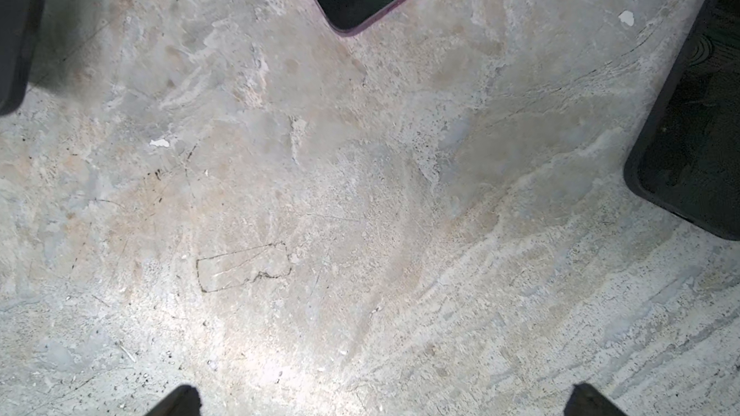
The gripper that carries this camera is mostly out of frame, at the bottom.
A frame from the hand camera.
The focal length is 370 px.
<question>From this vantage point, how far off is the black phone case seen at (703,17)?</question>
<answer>About 20.1 cm</answer>
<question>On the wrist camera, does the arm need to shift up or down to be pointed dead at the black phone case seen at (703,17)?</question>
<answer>Up</answer>
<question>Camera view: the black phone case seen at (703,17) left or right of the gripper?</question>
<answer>Right</answer>
